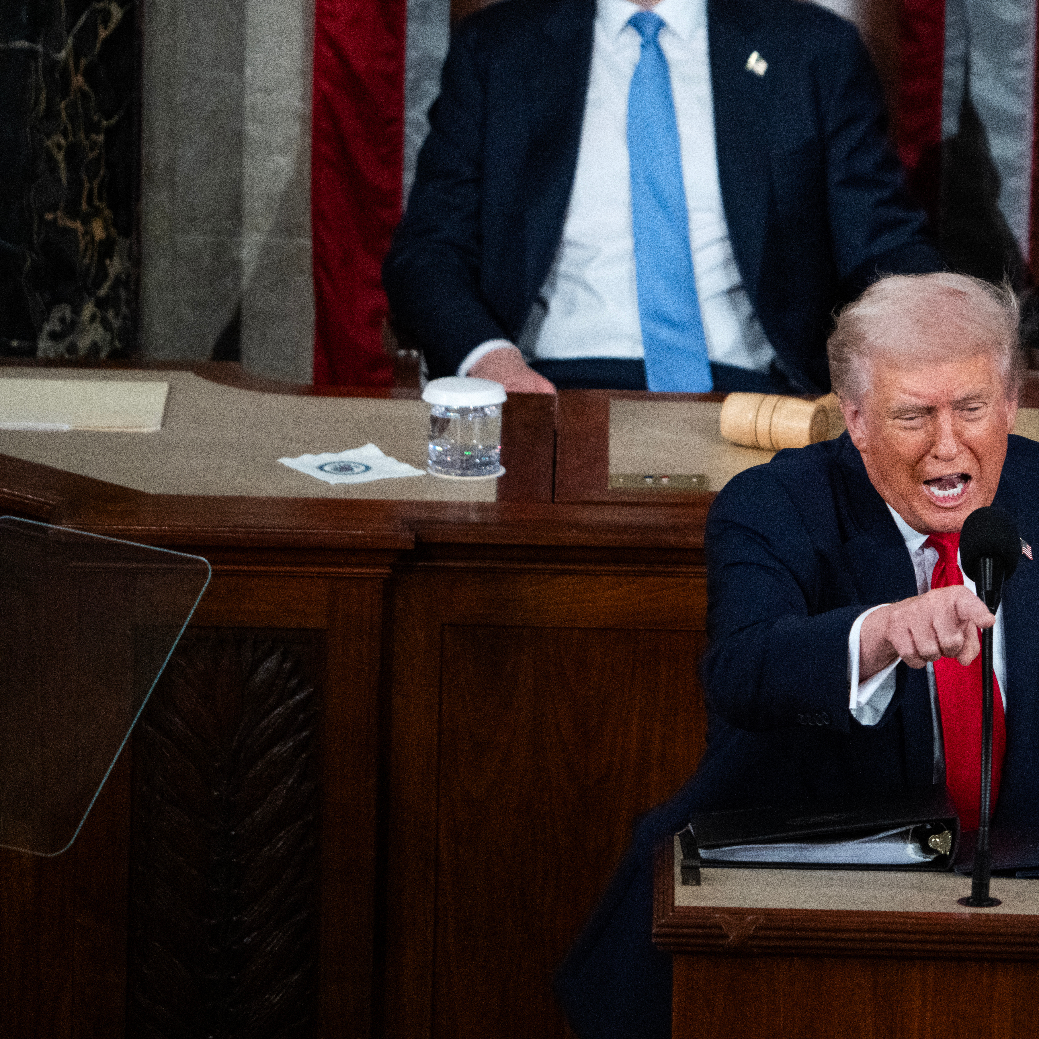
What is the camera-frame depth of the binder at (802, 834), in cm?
1916.0
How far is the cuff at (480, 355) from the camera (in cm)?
2077.4
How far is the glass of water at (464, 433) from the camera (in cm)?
2034.7
